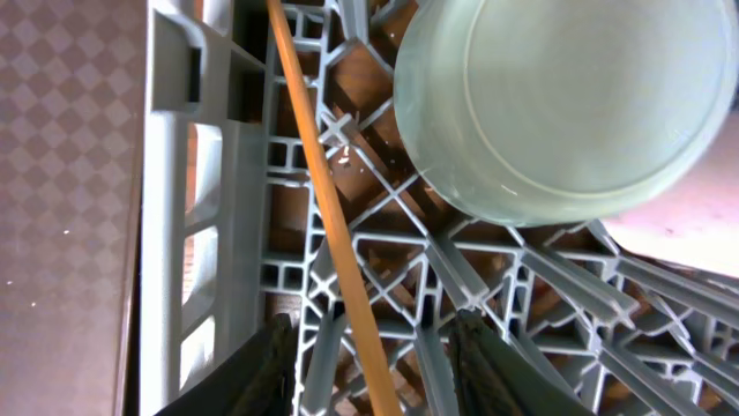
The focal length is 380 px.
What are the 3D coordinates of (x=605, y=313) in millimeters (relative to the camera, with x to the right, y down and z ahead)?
(85, 38, 131)

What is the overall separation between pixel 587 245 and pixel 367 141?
13.8 cm

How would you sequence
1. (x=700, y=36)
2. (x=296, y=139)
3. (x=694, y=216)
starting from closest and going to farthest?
(x=700, y=36), (x=694, y=216), (x=296, y=139)

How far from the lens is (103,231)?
8.75 inches

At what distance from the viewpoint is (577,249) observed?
0.687 feet

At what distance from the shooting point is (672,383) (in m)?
0.216

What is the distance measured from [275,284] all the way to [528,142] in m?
0.155

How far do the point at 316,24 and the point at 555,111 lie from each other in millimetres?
136

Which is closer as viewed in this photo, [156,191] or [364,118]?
[156,191]

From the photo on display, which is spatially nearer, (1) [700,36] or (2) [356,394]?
(1) [700,36]

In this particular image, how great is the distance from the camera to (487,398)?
0.062 meters

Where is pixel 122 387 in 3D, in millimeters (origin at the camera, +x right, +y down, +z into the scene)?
(-155, 115, 236)

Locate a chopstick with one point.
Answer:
(327, 220)

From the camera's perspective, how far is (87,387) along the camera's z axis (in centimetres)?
23.6

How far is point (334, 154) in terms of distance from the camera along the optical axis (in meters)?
0.214

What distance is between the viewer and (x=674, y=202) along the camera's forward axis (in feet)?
0.480

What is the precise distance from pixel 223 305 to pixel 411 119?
11.7 cm

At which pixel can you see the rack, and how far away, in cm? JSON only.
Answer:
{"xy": [185, 231], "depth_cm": 13.0}

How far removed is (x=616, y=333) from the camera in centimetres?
21.4
